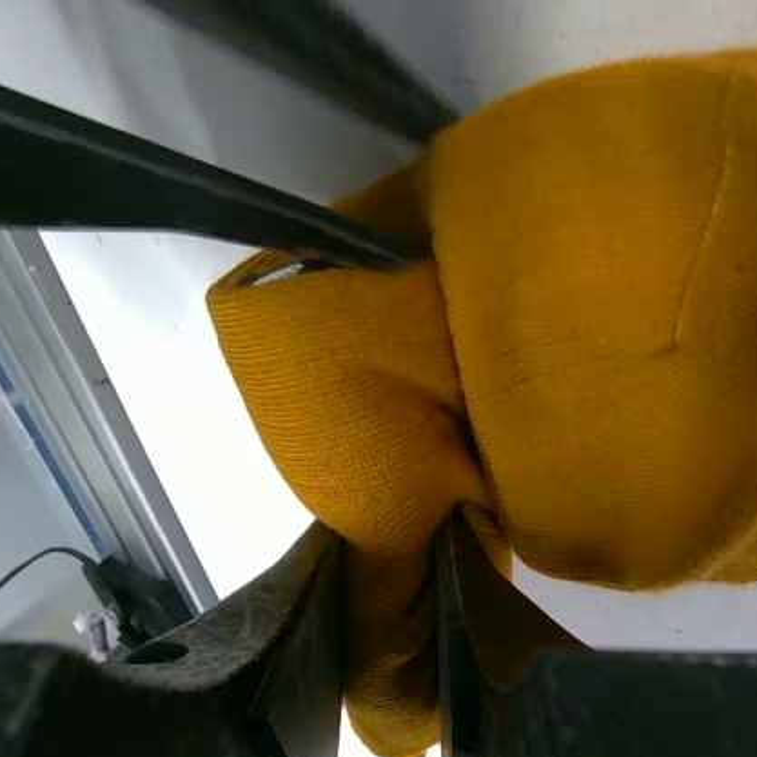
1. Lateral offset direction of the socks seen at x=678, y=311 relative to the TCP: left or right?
right
